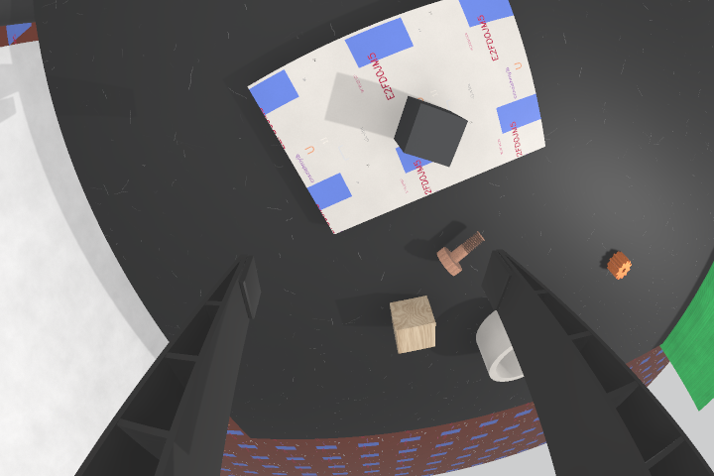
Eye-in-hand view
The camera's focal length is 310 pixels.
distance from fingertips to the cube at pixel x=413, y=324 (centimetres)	16.7
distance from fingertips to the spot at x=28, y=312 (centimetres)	45.0
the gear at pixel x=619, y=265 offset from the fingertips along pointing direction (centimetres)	11.0
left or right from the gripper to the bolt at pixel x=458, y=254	right
